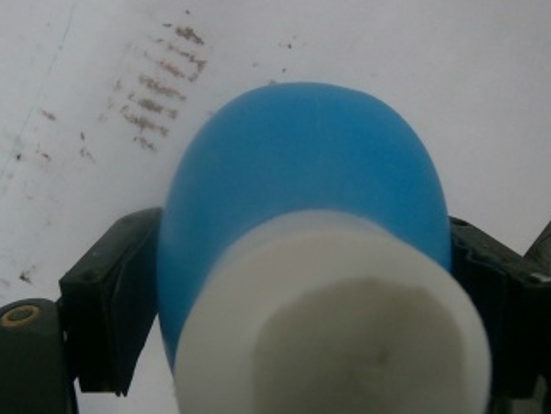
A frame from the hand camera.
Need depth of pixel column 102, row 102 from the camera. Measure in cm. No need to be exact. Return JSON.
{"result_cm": 21}
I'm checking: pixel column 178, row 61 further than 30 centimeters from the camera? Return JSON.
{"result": false}
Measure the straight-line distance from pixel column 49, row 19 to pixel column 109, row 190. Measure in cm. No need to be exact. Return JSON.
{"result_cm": 10}
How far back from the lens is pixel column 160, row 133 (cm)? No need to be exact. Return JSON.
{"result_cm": 22}
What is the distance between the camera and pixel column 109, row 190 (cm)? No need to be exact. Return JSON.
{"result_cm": 22}
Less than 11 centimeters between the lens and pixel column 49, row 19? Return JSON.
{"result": false}
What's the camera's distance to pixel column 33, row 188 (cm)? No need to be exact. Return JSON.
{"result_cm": 22}
